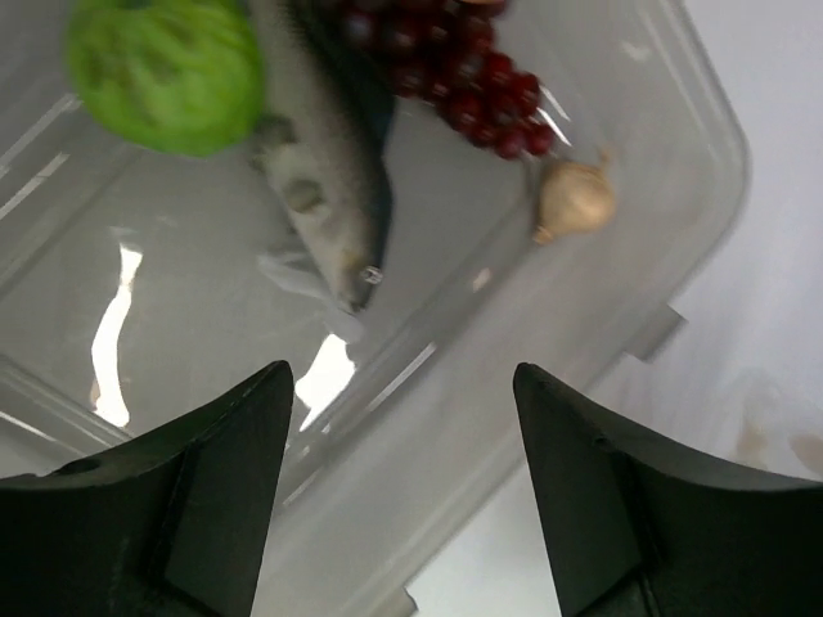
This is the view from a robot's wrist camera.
### Counting everything to the gripper's right as seen by the camera, is the grey toy fish one of the things counted?
no

### Which side border of the image, left or right, has less space between it and the tray seen at (700, 244)?
right

### As the wrist camera sees it, which direction, left or right, takes the gripper away from contact with the grey toy fish?
right

